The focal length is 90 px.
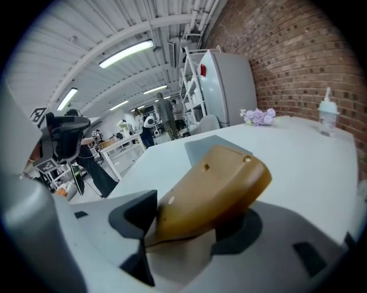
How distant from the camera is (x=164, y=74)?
3.086 m

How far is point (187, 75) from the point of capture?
6.020 feet

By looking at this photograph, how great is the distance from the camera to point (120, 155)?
1.378m

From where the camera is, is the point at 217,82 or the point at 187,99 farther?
the point at 187,99

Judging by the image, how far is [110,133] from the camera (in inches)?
180.58

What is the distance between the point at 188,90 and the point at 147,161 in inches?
83.08

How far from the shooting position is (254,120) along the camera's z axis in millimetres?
389

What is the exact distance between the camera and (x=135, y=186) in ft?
0.709

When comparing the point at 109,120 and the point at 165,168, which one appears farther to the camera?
the point at 109,120

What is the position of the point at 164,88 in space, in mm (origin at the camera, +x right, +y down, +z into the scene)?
(-949, -3093, 3820)

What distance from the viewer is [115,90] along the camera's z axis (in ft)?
8.785

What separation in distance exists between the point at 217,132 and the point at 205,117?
0.771 m

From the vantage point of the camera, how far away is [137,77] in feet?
8.118

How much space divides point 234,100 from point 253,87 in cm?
38.6

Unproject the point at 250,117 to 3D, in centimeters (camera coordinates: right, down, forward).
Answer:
(37.1, -17.6, 39.6)

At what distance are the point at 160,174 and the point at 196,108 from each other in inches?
82.63

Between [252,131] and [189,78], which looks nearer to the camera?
[252,131]
